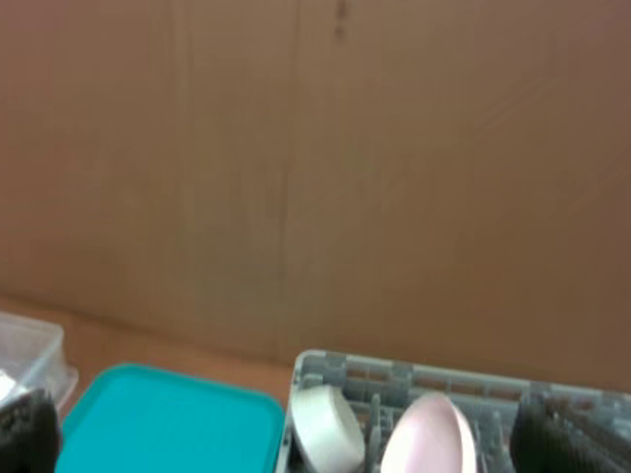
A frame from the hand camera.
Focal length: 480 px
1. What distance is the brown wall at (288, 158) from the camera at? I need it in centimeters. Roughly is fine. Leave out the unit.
62
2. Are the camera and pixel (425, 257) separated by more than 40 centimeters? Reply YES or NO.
YES
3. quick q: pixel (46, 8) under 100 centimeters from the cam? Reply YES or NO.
YES
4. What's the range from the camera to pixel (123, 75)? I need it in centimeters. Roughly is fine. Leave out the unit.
61
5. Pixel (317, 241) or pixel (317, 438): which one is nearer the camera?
pixel (317, 438)
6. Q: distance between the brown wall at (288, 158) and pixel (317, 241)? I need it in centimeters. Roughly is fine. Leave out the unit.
13
